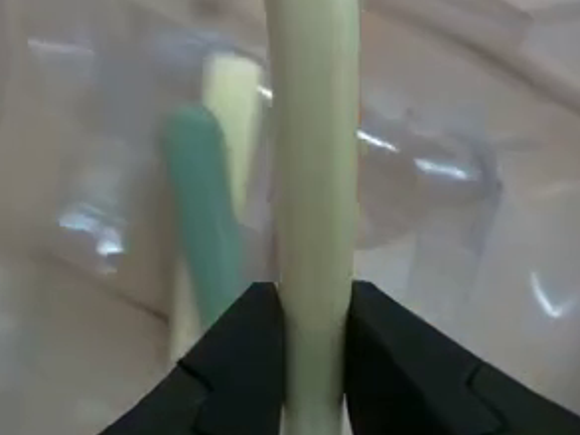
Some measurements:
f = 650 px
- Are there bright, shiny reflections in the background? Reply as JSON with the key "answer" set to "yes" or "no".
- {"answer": "yes"}
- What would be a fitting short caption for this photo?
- Gripper holding a pale yellow-green stick
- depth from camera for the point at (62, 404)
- Around 218 mm.
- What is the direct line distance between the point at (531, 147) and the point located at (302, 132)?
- Around 176 mm.
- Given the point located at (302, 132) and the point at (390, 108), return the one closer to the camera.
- The point located at (302, 132), it seems.
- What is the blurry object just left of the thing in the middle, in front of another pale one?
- It is a teal, rounded-end stick that looks like a handle.
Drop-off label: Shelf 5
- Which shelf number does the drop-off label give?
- The label gives shelf 5.
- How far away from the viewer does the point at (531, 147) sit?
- Depth: 250 mm.
